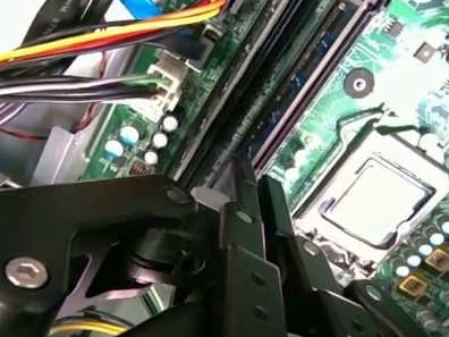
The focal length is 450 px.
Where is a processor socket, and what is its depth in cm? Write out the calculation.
Position in the image: (382, 186)
Opposite edges: (336, 244), (415, 148)
Span in pixels = √((415 - 336)² + (244 - 148)²) = 124 px
Real span ≈ 5.4 cm
Depth = focal length · real span / span in pixels = 450 · 5.4 / 124 = 19.6 cm
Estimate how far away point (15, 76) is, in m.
0.14
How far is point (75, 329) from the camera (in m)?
0.22
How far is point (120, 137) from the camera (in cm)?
19.3
